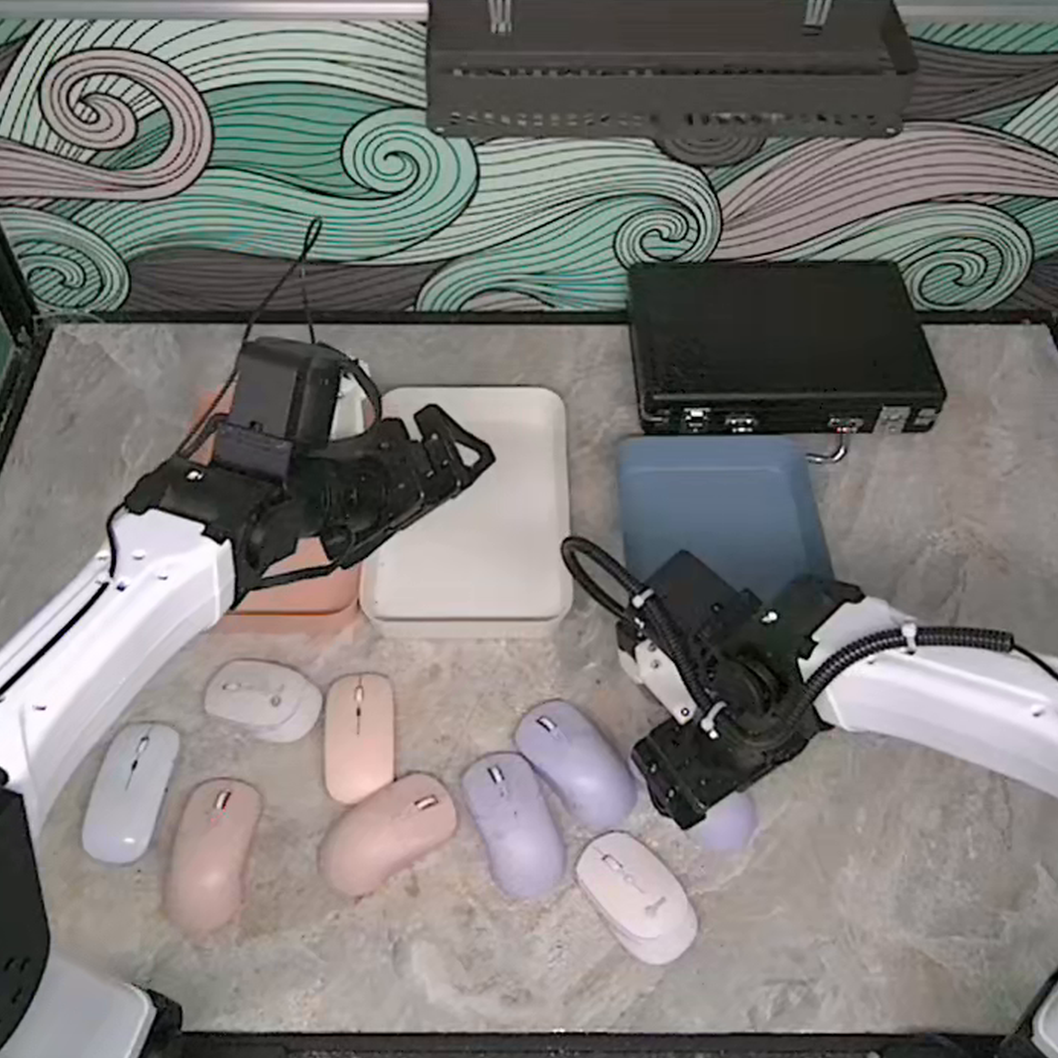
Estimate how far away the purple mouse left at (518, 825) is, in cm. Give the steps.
Edges: (493, 751), (542, 899)
Physical span ≈ 11.4 cm
Span in pixels = √((542 − 493)² + (899 − 751)²) = 156 px
Focal length ≈ 1110 px
Distance = focal length × physical span ÷ span in pixels = 1110 × 11.4 ÷ 156 = 81.1 cm
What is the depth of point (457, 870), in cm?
85.6
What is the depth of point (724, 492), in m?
1.100
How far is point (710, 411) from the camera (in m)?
1.094
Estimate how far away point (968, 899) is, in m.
0.840
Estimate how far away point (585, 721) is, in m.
0.905
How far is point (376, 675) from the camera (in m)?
0.955
